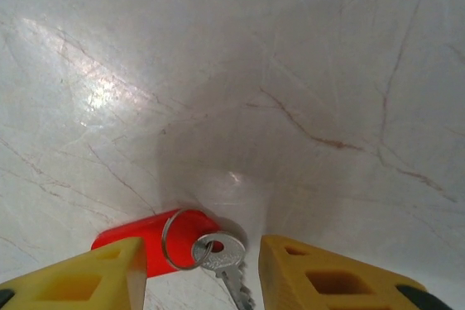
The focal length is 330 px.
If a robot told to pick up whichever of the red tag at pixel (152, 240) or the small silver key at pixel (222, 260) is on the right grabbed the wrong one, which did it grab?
the red tag
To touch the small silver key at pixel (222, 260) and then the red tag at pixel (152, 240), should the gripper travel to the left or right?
left
